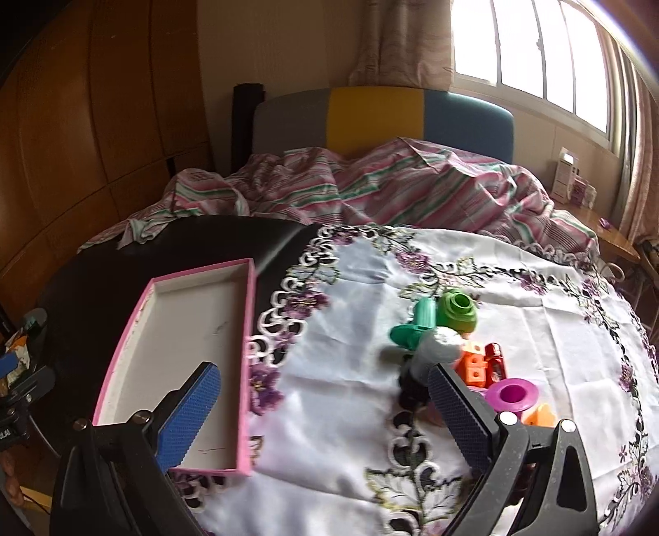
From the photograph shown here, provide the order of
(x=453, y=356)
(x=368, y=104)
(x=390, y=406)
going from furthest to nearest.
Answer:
(x=368, y=104), (x=390, y=406), (x=453, y=356)

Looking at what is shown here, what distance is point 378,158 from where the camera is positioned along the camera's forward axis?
27.14 inches

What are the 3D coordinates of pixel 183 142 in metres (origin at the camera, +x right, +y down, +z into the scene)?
(-0.786, -0.817, 1.092)

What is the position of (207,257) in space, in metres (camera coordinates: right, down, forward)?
(-0.226, -0.059, 0.453)

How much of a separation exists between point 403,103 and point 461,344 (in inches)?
36.11

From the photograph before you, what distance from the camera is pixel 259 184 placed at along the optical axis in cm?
77.1

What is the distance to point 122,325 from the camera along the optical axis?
319mm

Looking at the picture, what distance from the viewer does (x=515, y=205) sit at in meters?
0.438

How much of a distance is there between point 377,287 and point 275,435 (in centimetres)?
23.5

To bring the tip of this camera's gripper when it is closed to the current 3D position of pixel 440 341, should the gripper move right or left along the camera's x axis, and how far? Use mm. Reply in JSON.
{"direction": "right", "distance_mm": 101}

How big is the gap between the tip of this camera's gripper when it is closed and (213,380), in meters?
0.058

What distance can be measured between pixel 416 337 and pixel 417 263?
0.582 ft

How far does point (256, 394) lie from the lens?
0.230 meters

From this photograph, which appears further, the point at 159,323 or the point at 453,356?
the point at 159,323

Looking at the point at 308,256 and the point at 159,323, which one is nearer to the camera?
the point at 159,323

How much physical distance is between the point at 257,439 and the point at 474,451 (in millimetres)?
191

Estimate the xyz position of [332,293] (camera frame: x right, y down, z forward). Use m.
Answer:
(0.012, 0.007, 0.346)

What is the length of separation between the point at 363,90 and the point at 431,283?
86.7 centimetres

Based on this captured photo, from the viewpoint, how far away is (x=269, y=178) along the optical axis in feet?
2.478

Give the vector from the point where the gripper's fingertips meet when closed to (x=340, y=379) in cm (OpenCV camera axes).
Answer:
(1.5, 5.6, 11.6)

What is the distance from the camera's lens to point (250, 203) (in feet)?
2.461

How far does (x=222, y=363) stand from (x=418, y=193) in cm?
57.8

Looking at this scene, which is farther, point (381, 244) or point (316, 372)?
point (381, 244)

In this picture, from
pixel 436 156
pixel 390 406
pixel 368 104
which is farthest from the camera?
pixel 368 104

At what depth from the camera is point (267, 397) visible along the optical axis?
0.748 feet

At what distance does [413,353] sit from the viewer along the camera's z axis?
26.6cm

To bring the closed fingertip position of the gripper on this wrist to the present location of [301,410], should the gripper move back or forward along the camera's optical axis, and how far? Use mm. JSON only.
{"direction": "forward", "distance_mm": 90}
